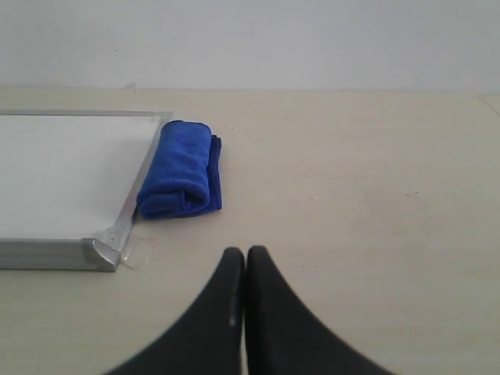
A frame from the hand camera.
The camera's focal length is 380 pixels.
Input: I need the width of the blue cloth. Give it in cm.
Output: approximately 8.0 cm
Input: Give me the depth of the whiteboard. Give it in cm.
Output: approximately 45.7 cm
